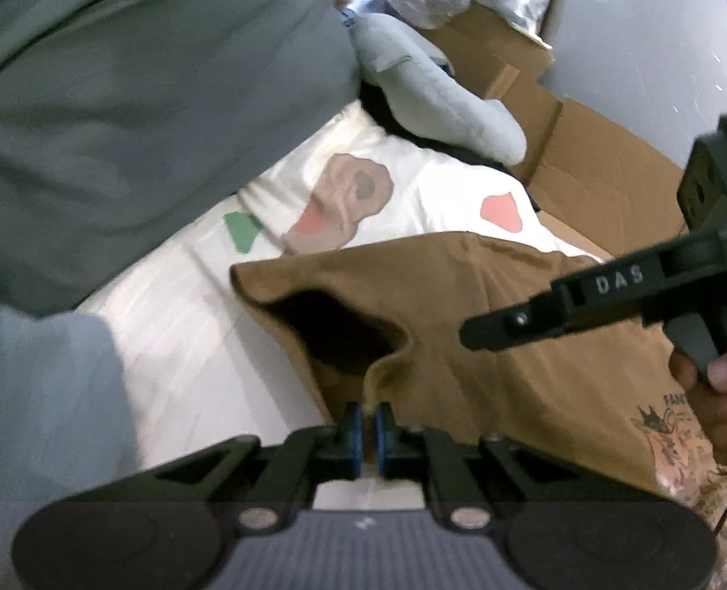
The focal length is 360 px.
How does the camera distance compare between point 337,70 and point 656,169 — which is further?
point 656,169

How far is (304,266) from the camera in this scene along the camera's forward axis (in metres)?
0.244

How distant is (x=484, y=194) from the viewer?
34.9 cm

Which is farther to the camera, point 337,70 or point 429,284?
point 337,70

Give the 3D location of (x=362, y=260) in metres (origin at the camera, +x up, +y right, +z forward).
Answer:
(0.025, -0.001, 0.264)

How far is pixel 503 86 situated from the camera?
0.487 m

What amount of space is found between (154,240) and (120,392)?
13.4 cm

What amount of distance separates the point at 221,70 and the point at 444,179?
0.235 metres

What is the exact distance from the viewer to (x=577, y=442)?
18.1 cm

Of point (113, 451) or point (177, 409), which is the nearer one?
point (113, 451)

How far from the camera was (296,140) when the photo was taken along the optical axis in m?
0.329

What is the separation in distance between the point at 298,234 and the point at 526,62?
482 mm

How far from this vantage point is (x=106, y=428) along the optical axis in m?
0.154

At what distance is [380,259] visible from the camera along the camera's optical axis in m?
0.268

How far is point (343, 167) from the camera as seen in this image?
0.334 meters

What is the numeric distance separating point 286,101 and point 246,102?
0.043 metres

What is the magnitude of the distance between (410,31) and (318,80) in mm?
156

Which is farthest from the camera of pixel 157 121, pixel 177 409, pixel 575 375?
pixel 575 375

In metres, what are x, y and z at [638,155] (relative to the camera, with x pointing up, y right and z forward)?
(0.246, 0.454, 0.433)

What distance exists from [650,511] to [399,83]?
41.9 centimetres

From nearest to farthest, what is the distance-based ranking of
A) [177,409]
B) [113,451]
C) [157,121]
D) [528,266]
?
[113,451] → [177,409] → [157,121] → [528,266]

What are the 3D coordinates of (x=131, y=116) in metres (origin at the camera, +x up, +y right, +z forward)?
(0.129, -0.162, 0.189)

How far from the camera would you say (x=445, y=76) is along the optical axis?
1.132 ft
